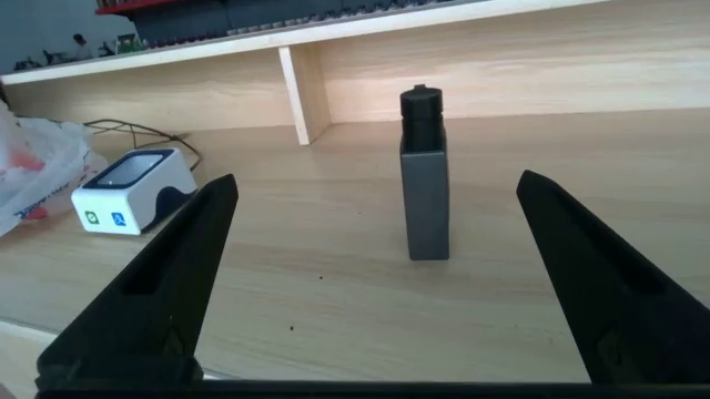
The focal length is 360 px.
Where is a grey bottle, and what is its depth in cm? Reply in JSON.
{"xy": [425, 191], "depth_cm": 27.0}
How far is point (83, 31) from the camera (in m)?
3.324
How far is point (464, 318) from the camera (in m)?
0.254
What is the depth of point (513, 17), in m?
0.483
